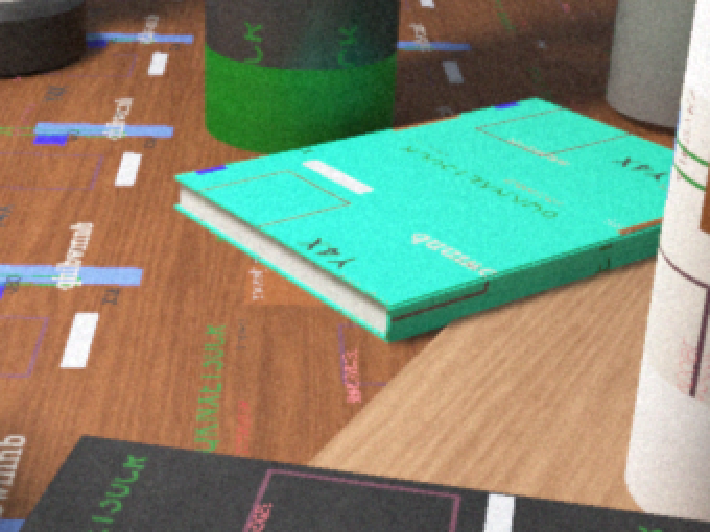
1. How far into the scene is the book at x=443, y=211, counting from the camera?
~53.1 cm.
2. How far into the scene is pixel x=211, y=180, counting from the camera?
~55.0 cm.
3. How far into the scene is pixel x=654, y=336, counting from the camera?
~36.6 cm.
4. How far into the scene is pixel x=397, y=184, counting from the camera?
~55.5 cm.
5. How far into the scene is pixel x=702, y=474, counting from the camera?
~35.9 cm.
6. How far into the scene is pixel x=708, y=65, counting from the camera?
~33.0 cm.
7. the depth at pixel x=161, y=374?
~43.5 cm.
